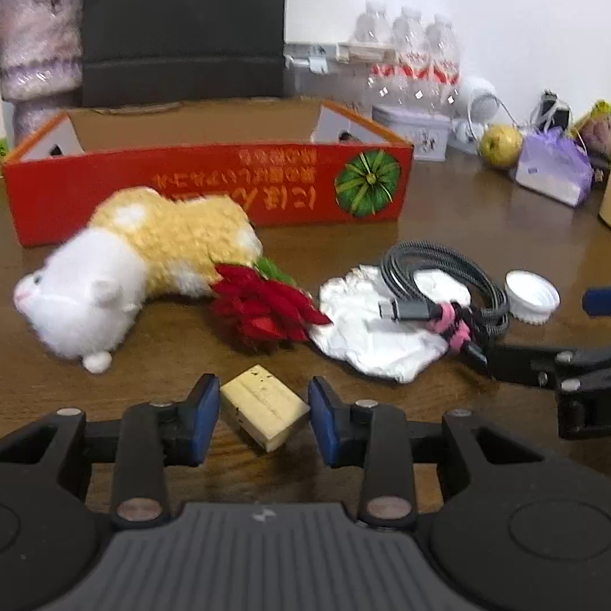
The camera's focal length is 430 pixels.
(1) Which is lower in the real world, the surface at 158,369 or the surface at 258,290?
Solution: The surface at 158,369
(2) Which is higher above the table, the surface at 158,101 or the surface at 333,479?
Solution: The surface at 158,101
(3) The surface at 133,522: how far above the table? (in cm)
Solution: 8.4 cm
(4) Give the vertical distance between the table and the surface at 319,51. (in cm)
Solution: 13.6 cm
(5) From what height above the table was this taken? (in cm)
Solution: 14.6 cm
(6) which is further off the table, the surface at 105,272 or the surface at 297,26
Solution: The surface at 297,26
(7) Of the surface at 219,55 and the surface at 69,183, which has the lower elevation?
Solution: The surface at 69,183
